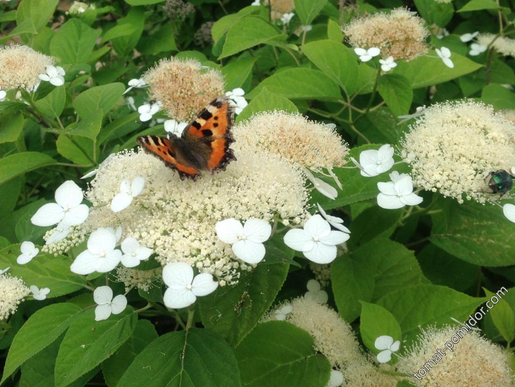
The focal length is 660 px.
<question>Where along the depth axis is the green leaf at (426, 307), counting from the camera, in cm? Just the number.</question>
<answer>33.9</answer>
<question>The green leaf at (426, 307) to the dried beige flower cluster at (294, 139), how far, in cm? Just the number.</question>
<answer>11.0</answer>
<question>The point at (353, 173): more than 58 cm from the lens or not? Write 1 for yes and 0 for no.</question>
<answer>0</answer>
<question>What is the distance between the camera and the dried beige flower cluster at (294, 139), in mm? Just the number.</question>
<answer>337</answer>
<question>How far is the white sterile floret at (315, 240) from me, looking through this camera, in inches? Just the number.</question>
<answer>11.4</answer>
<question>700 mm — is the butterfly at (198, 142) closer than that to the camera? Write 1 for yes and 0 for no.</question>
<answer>1</answer>
